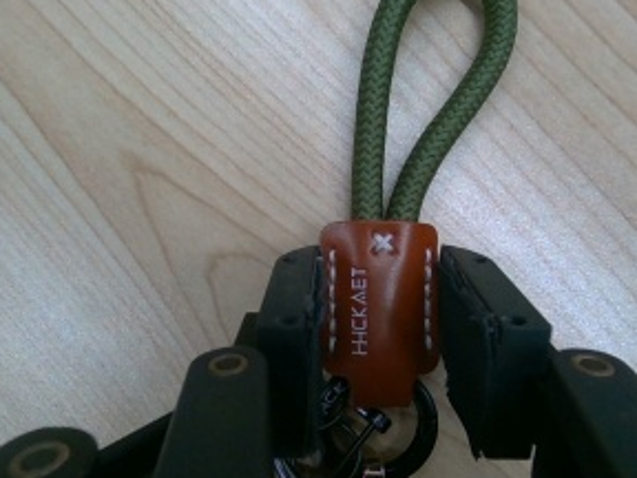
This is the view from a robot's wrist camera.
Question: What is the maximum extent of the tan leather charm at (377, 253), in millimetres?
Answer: 33 millimetres

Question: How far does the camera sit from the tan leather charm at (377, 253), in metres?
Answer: 0.085 metres

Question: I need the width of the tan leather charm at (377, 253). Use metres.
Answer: 0.020 metres

